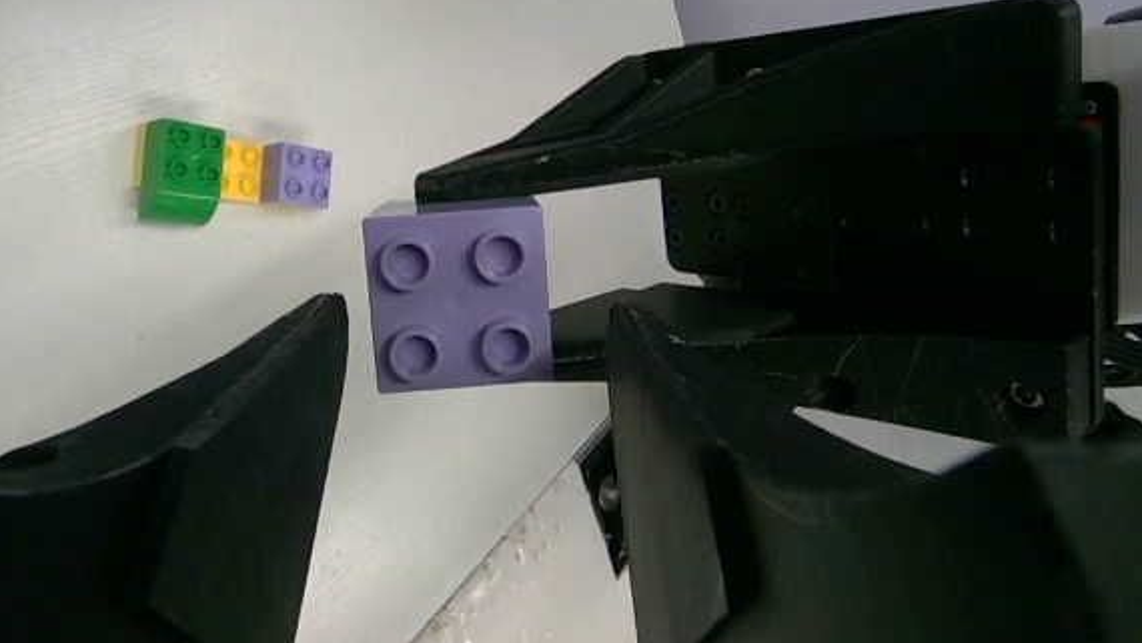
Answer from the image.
If you ran a tape measure from the lens to each object, which of the green brick at (181,151) or the lilac brick at (457,277) would give the smaller reading?
a) the lilac brick
b) the green brick
a

Which way could the yellow brick at (243,157) slide in the image and risk hitting the lilac brick at (457,277), left or right?
a) left
b) right
b

Suppose wrapping paper unrolled sideways across the frame reached the lilac brick at (457,277) first and the green brick at (181,151) second. Which edge, right or left, did it start at?
a) left
b) right
b

Which vertical edge of the picture, left or right, is nearest to the green brick at (181,151)?
a) left
b) right
a

Considering only the green brick at (181,151) and the lilac brick at (457,277), is the lilac brick at (457,277) in the foreground or the background?
a) the background
b) the foreground
b

